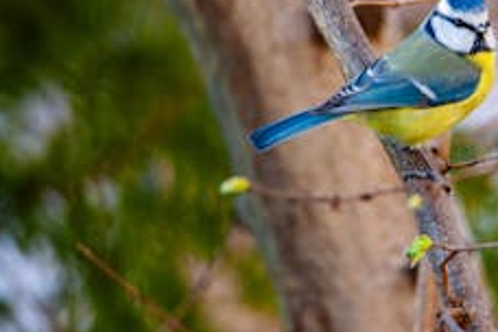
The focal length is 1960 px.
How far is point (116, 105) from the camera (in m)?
1.176
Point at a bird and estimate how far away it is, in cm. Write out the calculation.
Location: (411, 79)
Endpoints: (261, 151), (494, 36)
Size in the image = sqrt((494 - 261)^2 + (151 - 36)^2) = 260 px
True size: about 11.3 cm
Distance = focal length * true size / size in the image = 1960 * 11.3 / 260 = 85.2 cm
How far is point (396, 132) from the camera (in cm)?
83.0
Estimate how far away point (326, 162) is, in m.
0.908
